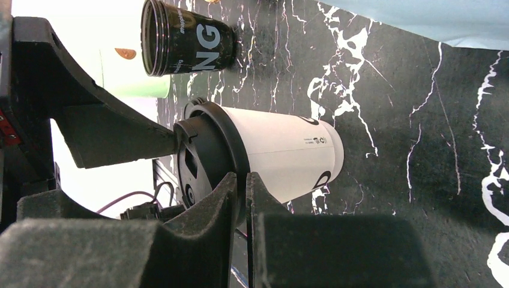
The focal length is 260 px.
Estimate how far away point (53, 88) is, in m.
0.127
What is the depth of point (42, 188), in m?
0.118
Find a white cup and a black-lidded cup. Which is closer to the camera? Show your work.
White cup: at (292, 143), depth ~ 18.2 cm
Black-lidded cup: at (188, 40), depth ~ 29.8 cm
Comparison: 18.2 < 29.8
Answer: white cup
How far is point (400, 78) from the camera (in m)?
0.177
